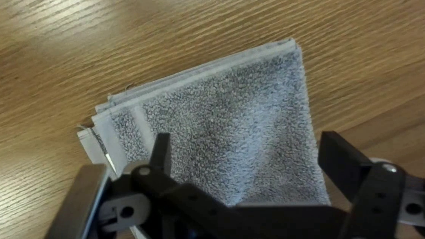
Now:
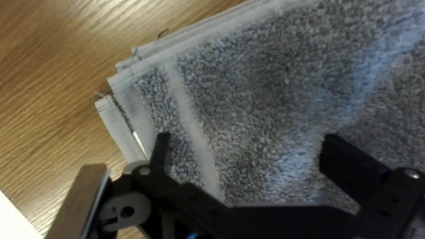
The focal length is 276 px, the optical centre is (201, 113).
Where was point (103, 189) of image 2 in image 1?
on the gripper
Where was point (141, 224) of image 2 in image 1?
on the gripper
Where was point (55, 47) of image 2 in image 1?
out of view
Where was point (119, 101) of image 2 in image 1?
moved
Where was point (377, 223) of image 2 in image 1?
on the gripper
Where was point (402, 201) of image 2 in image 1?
on the gripper
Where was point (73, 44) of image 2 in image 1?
out of view
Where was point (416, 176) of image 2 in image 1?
on the gripper
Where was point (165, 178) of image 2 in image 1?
on the gripper
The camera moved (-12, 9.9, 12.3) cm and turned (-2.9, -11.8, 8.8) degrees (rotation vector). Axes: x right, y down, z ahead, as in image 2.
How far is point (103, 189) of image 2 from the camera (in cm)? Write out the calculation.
Match in image 1: it moves with the camera, so can't triangulate
Depth by eye: about 10.3 cm
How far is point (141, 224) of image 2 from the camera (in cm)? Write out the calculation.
Match in image 1: it moves with the camera, so can't triangulate
Depth by eye: about 11.1 cm
